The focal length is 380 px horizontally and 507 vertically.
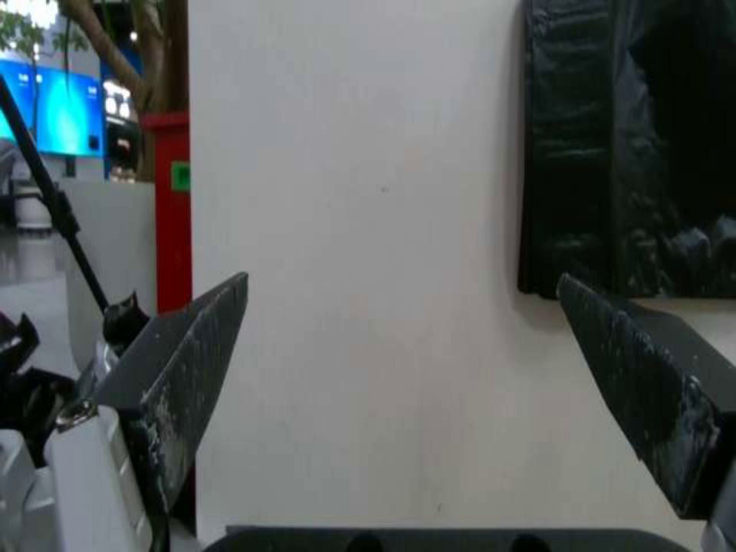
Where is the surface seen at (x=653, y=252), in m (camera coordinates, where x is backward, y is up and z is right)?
(-0.406, 0.022, 0.312)

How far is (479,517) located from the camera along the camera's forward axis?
1.624 ft

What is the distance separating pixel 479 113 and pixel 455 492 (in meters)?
0.363

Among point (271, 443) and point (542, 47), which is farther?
point (271, 443)

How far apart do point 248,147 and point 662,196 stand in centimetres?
49.3

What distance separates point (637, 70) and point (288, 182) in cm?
40.7

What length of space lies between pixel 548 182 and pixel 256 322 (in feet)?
1.278

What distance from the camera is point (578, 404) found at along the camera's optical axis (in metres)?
0.459

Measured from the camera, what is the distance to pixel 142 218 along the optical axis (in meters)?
0.740

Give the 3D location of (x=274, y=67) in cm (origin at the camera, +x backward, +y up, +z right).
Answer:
(-48.5, 20.7, -12.2)

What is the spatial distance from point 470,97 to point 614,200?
17.9 centimetres

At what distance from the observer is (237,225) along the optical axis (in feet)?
1.682

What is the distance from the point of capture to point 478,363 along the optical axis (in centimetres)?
47.2

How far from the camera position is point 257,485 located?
542 millimetres

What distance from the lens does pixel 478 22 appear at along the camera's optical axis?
433 mm

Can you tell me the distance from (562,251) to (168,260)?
2.042 ft

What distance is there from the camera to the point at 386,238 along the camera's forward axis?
1.559 ft

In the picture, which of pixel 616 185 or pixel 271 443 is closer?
pixel 616 185

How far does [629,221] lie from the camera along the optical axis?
1.325 feet

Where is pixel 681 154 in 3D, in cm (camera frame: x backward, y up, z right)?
(-39.4, 10.0, 33.3)
